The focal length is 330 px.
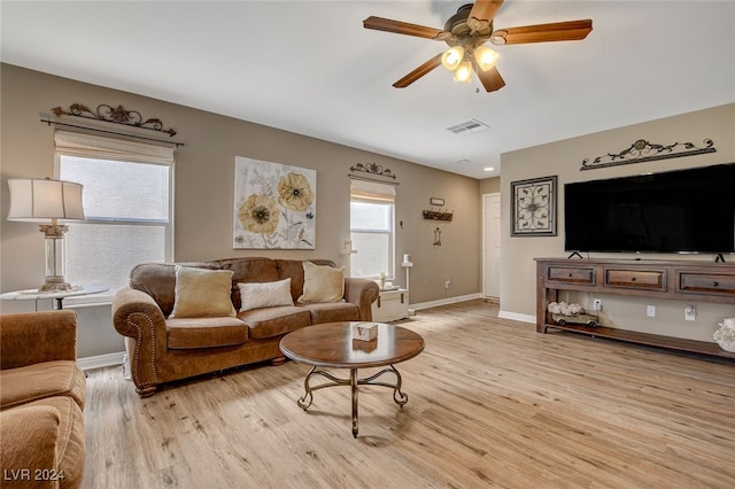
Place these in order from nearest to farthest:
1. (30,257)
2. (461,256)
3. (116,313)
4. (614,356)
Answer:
(116,313), (30,257), (614,356), (461,256)

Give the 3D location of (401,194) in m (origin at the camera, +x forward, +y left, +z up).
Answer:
(5.37, -0.56, 0.82)

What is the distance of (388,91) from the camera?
3.00m

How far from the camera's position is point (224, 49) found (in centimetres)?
239

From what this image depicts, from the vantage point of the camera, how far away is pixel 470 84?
9.36 feet

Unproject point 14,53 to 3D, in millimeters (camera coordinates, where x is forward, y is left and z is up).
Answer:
(2447, 2638, 1428)

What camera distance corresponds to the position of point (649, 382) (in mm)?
2594

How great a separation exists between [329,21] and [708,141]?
393 cm

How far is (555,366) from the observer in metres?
2.94

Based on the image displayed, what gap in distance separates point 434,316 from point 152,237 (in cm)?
381

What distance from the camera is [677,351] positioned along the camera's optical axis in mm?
3346

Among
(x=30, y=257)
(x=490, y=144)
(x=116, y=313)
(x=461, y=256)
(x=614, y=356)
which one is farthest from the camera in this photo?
(x=461, y=256)

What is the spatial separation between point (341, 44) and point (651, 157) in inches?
144

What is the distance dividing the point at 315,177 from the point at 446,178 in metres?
2.88

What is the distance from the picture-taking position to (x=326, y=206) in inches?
173

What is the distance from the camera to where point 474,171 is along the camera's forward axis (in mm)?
6191

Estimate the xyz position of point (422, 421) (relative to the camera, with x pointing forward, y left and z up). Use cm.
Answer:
(201, -33, -109)

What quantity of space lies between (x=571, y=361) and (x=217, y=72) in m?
4.07

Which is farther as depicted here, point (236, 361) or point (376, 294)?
point (376, 294)

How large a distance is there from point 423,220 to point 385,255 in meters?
1.03

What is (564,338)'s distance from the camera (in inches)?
153

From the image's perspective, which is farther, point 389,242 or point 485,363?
point 389,242

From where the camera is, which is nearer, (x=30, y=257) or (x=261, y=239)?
(x=30, y=257)
